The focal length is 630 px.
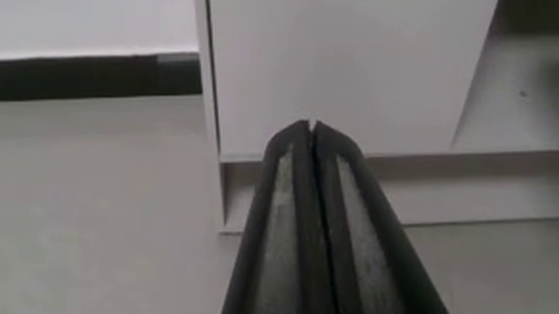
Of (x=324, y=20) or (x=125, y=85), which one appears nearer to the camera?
(x=324, y=20)

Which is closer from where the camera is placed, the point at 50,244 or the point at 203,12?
the point at 203,12

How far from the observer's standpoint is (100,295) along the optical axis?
0.566 meters

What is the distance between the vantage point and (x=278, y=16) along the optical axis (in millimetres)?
425

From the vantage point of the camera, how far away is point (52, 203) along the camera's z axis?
2.052ft

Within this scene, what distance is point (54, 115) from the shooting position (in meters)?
0.692

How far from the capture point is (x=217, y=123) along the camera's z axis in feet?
1.625

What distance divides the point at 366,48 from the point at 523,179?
295 millimetres

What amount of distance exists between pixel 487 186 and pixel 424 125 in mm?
176

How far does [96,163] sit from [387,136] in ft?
1.046

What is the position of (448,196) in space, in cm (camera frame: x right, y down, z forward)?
(17.2, 4.0, 64.1)

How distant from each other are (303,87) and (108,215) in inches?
10.46

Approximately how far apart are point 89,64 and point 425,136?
1.243 feet

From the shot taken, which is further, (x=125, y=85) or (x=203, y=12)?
(x=125, y=85)

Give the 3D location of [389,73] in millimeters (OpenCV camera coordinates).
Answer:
(81, -62, 469)

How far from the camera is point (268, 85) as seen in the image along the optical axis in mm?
467

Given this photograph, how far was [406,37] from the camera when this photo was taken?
446 mm

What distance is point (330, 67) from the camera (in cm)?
46.0

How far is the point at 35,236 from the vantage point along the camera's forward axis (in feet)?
1.975

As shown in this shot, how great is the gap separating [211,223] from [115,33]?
0.232 metres

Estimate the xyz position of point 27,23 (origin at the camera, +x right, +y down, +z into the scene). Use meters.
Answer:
(-0.267, -0.141, 0.647)
